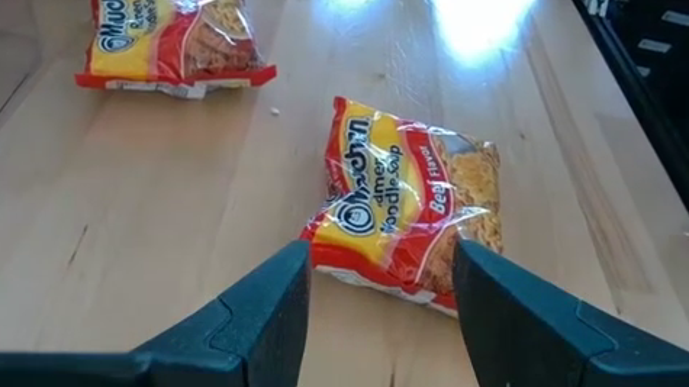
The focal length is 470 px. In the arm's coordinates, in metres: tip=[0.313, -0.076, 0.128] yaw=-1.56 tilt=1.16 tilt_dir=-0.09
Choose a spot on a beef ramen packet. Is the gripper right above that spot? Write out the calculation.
Beef ramen packet: pixel (403, 206)
Spot straight below the gripper: below the image
Error right in the image ≈ 0.047 m
Error up in the image ≈ 0.105 m
Image right, in the arm's axes = (cos(yaw), sin(yaw)) = (cos(-1.56), sin(-1.56)) = (0.011, -1.000)
Image up, in the arm's axes = (-sin(yaw), cos(yaw)) = (1.000, 0.011)
Move = error right × image right + error up × image up = 0.047 × (0.011, -1.000) + 0.105 × (1.000, 0.011) = (0.106, -0.046) m
Target = tip + move = (0.313, -0.076) + (0.106, -0.046) = (0.419, -0.122) m
Length of the move = √(0.106² + (-0.046)²) = 0.116 m
Lined up (within 0.02 m)? 0.116 ≥ 0.02, so no
